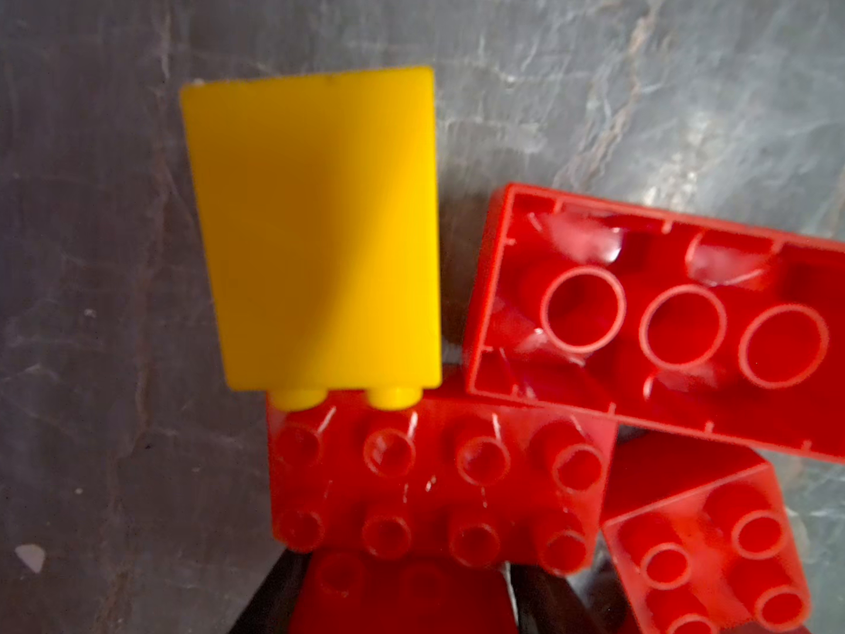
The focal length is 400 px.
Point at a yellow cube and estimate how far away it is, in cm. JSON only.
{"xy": [312, 152], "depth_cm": 5.0}
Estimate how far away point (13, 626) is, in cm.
11.7
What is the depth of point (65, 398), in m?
0.097
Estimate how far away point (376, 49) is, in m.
0.075
